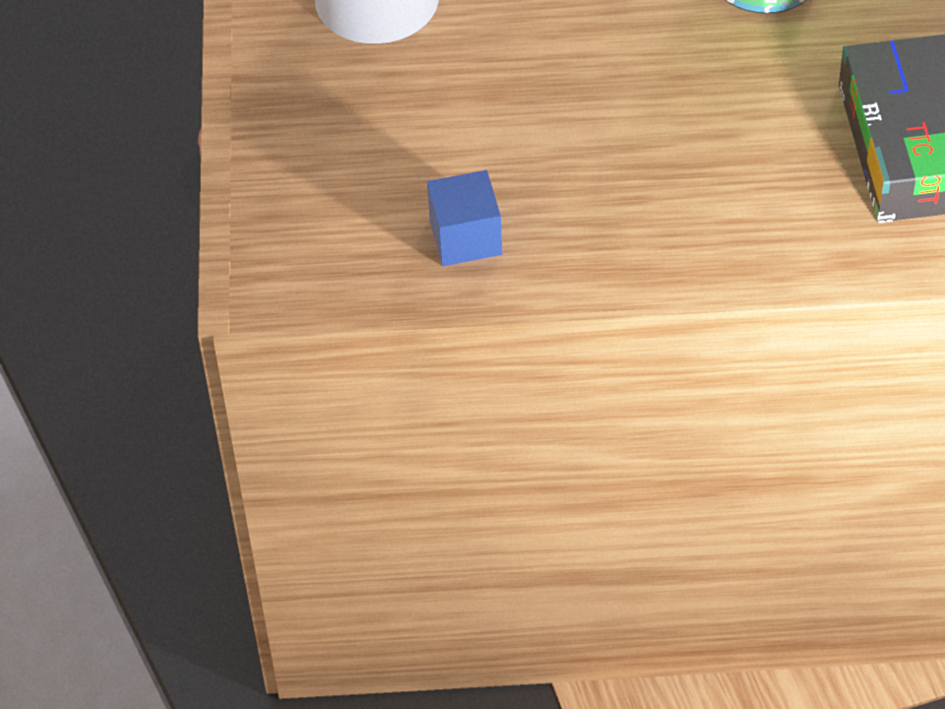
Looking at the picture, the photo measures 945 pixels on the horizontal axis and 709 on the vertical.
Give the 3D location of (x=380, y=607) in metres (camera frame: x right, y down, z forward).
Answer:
(-0.047, 0.128, 1.356)

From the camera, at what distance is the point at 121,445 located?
153.1 cm

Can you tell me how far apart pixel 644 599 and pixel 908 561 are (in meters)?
0.135

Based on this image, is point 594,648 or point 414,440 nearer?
point 414,440

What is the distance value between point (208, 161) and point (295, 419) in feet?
0.415

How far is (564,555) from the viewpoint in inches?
52.15

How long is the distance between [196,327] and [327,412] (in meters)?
0.378

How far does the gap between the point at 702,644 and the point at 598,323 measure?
290 millimetres

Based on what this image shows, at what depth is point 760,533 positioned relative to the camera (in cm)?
131.7

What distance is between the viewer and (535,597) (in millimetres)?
1355

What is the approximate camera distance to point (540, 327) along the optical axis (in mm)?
1173

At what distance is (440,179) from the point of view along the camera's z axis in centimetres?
118.4

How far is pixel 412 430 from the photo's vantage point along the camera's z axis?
4.041 feet

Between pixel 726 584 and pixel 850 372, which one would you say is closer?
pixel 850 372

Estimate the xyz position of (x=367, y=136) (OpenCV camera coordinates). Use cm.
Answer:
(-4.9, -10.1, 123.7)

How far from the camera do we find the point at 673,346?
3.899 ft
